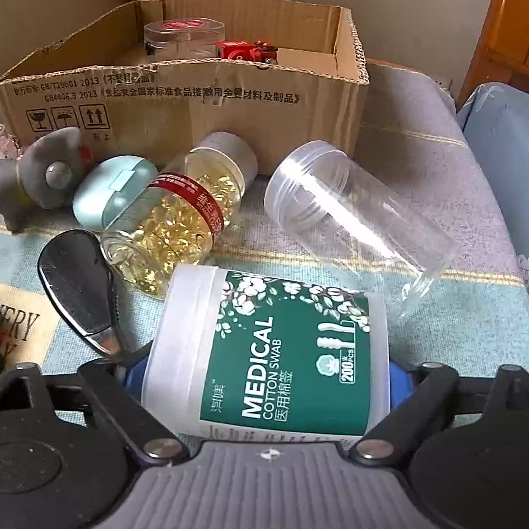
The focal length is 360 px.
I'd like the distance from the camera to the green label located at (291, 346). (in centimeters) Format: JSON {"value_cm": 11.6}
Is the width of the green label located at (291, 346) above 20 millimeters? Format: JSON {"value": true}
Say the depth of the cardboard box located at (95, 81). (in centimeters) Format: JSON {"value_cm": 17.3}
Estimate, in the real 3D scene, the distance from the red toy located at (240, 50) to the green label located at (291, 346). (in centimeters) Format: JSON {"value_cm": 25.3}
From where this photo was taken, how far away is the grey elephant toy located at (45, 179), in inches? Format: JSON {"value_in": 6.8}
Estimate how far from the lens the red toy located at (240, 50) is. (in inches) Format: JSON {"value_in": 10.4}
